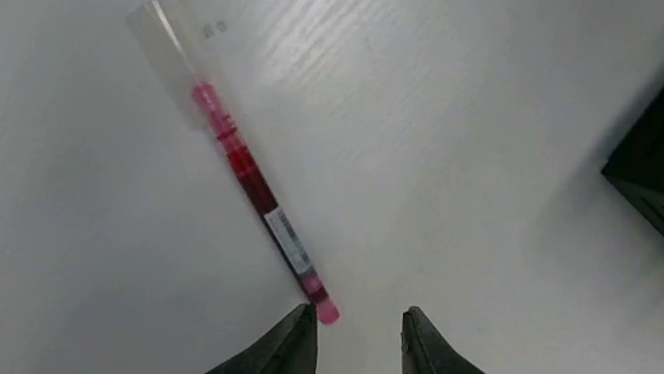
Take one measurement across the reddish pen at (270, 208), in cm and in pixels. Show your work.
Real size ≈ 14.3 cm
Edge pixels: (150, 1), (335, 320)
Size in the image = √((335 − 150)² + (320 − 1)²) = 369 px
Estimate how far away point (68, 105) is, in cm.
18.1
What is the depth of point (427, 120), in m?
0.217
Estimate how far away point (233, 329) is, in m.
0.228
